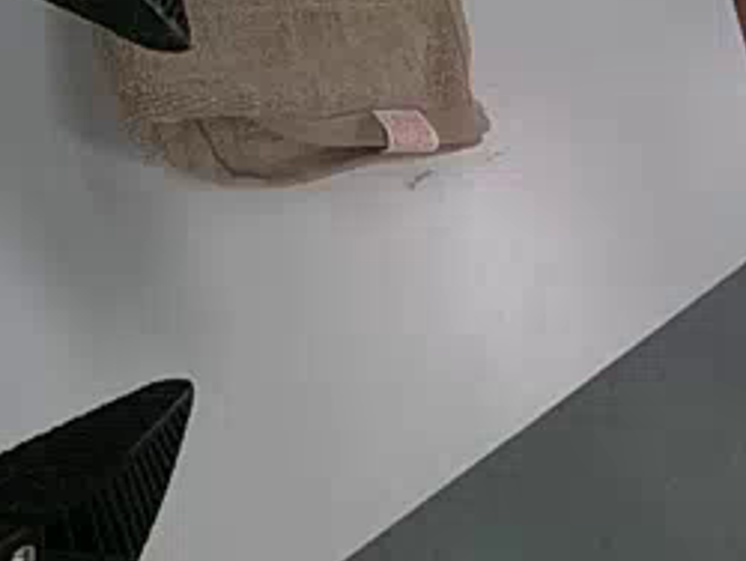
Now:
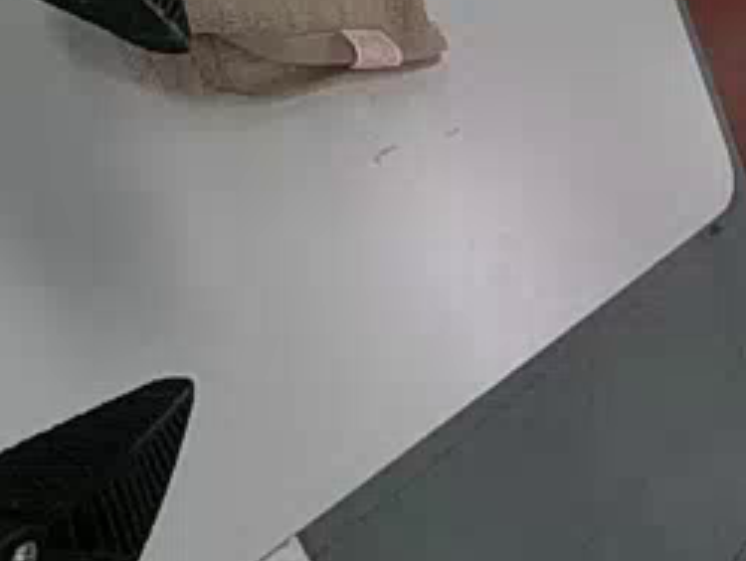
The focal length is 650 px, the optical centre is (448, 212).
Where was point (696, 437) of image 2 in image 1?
[717, 445]
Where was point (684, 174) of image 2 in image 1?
[735, 202]
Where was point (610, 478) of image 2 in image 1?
[626, 483]
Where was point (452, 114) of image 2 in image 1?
[493, 139]
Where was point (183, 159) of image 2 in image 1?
[203, 189]
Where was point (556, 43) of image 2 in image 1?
[607, 60]
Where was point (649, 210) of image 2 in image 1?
[695, 241]
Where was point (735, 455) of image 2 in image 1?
out of view
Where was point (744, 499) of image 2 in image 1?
out of view
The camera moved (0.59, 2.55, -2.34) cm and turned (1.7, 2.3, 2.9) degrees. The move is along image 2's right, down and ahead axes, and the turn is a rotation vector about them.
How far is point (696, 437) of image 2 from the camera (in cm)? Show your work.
Same point in image 1: (717, 445)
Lens distortion: small
Corrected for the turn = (717, 445) rotated by (-1.7, -2.3, -2.9) degrees = (701, 450)
Parallax in y = 450 - 437 = 13 px
Pixels from centre = 450 - 212 = 238 px
Depth = (focal length × move down - pixels from centre × move ahead) / parallax = (650 × 2.55 - 238 × (-2.34)) / 13 = (1657.5 - (-556.92)) / 13 = 2214.42 / 13 = 170.3 cm
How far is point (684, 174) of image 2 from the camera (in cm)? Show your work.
Same point in image 1: (735, 202)
Lens distortion: small
Corrected for the turn = (735, 202) rotated by (-1.7, -2.3, -2.9) degrees = (704, 208)
Parallax in y = 208 - 174 = 34 px
Pixels from centre = 208 - 212 = -4 px
Depth = (focal length × move down - pixels from centre × move ahead) / parallax = (650 × 2.55 - (-4) × (-2.34)) / 34 = (1657.5 - 9.36) / 34 = 1648.14 / 34 = 48.5 cm
